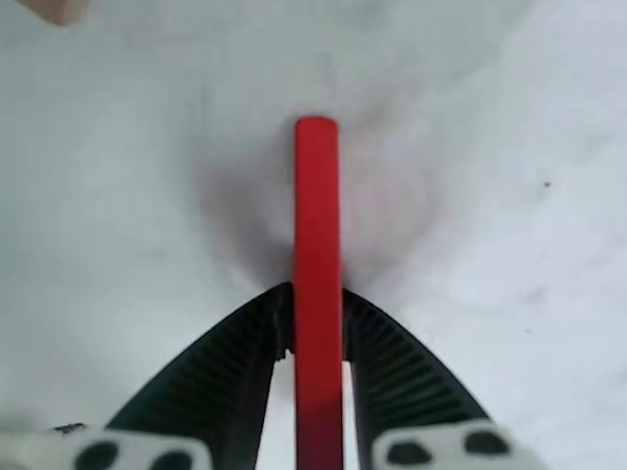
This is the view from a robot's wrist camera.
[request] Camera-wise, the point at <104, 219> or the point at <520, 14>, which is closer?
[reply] the point at <520, 14>
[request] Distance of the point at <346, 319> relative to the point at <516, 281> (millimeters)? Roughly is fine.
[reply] 41 mm
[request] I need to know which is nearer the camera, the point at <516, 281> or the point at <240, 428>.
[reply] the point at <240, 428>
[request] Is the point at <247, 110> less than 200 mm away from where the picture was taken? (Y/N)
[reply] Y
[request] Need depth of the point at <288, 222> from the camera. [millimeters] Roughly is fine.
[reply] 115 mm
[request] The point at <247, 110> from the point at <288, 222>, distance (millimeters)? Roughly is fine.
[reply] 29 mm
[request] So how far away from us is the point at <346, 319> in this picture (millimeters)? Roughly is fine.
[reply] 114 mm
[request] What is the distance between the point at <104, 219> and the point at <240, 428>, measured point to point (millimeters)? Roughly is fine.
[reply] 67 mm
